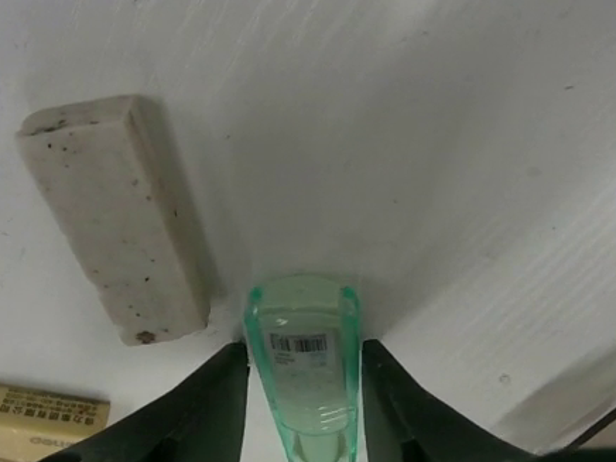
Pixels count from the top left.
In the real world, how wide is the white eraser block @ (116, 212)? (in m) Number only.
0.023
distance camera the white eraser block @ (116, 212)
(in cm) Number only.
10.8
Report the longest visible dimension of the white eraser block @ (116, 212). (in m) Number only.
0.055
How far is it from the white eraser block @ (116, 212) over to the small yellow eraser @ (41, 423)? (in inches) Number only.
3.0
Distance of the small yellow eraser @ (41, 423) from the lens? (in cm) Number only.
15.0
